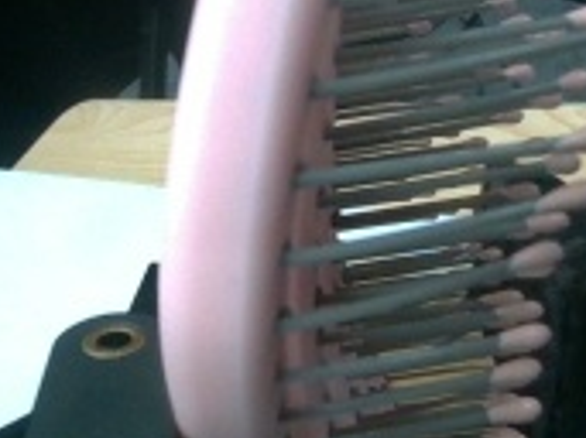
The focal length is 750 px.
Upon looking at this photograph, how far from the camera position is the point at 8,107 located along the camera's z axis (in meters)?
1.299

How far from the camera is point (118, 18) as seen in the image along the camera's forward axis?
1.492 m

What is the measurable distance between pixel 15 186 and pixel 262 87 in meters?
0.467

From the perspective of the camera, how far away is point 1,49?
126.8 centimetres

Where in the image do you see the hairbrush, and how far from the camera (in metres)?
(238, 237), 0.059 metres

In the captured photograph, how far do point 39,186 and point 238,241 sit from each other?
0.446m

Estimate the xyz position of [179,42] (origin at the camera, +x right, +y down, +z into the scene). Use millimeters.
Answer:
(-220, -346, 1442)

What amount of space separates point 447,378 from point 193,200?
3.4 cm

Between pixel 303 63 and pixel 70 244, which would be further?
pixel 70 244

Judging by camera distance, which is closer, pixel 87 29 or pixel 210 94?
pixel 210 94

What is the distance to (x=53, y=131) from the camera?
0.562 m

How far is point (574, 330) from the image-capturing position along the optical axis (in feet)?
0.252

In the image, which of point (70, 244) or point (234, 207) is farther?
point (70, 244)

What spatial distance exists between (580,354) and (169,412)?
0.042 metres

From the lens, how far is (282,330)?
0.064 m

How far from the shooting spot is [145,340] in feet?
0.251

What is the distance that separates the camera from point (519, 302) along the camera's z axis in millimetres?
76

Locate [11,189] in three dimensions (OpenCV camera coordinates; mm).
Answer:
(-183, -19, 486)
